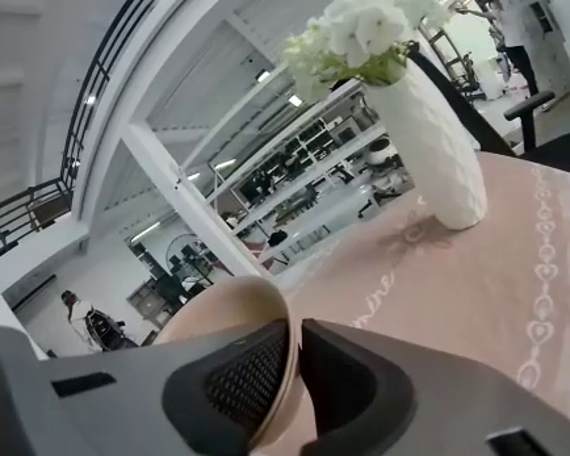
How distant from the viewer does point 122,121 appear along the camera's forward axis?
5.319 ft

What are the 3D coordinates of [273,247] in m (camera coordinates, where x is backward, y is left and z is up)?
(-2.090, 0.119, -0.209)

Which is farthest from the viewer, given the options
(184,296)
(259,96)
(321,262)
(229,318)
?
(184,296)

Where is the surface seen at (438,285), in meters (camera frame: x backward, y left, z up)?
(-0.157, -0.146, -0.057)

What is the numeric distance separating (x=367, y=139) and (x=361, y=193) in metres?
0.448

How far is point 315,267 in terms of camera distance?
0.361m

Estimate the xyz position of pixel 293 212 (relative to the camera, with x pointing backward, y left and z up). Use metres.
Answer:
(-2.880, -0.123, 0.231)

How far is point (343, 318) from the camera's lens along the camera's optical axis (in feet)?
0.706

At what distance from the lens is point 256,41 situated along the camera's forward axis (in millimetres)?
1829

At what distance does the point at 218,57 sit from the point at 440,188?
293.5cm

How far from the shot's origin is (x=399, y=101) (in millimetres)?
144

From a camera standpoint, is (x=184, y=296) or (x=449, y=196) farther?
(x=184, y=296)

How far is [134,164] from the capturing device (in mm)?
2802

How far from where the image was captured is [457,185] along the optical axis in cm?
15.3

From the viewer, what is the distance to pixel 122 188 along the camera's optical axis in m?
3.122

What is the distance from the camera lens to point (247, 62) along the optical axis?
94.21 inches

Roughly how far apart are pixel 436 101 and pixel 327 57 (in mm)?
107

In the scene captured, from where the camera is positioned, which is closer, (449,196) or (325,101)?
(449,196)

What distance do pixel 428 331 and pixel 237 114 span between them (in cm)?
188.2

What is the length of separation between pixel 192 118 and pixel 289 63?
11.908 ft

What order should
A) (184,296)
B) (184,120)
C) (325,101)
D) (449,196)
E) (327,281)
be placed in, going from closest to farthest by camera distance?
(449,196) < (327,281) < (325,101) < (184,120) < (184,296)

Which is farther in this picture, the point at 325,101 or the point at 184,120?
the point at 184,120

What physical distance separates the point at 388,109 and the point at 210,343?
224mm
